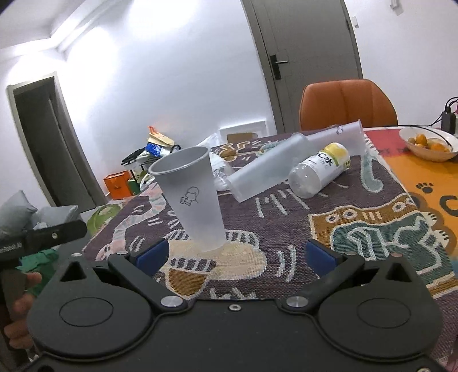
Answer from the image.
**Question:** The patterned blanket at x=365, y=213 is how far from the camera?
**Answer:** 28.5 cm

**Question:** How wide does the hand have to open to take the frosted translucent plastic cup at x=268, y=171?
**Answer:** 6.6 cm

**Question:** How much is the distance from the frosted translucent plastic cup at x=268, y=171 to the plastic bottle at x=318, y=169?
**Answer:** 10.5 cm

